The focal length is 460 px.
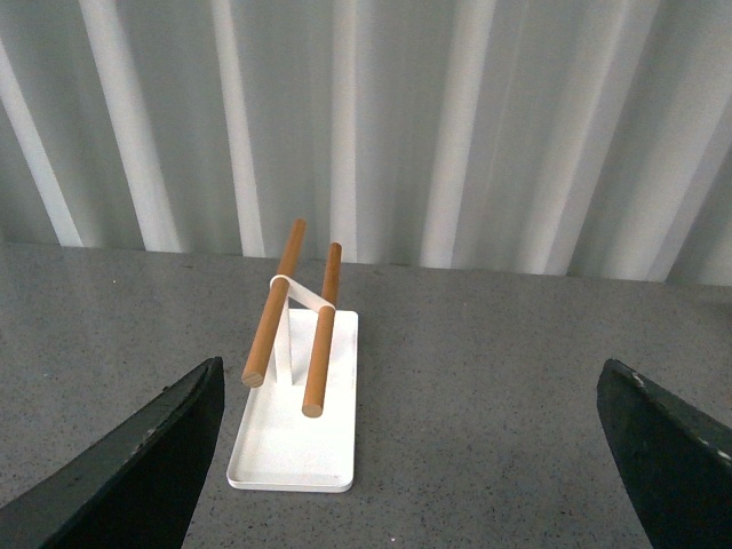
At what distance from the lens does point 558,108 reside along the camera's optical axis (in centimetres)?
59.3

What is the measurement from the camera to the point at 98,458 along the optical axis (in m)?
0.067

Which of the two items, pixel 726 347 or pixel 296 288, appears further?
pixel 726 347

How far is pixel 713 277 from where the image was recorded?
73.7cm

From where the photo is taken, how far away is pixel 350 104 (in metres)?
0.570

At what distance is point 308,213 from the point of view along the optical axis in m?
0.708

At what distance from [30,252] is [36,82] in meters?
0.255

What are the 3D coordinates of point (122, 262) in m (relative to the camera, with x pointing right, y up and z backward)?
(-0.368, 0.029, -0.689)

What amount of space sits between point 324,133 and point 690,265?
0.620m

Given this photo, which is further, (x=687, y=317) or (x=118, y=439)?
(x=687, y=317)

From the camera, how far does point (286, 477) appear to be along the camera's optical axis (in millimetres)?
390

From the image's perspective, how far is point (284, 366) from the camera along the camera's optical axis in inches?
18.79

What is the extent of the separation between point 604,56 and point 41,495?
25.34 inches

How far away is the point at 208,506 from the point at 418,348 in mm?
282

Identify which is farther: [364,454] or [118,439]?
[364,454]

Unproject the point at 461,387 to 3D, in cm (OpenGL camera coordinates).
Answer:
(10.4, -11.5, -49.5)

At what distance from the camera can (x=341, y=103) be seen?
22.68 inches

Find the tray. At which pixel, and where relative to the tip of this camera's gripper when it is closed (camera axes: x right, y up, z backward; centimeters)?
(292, 459), offset (-7.4, -13.7, -30.4)
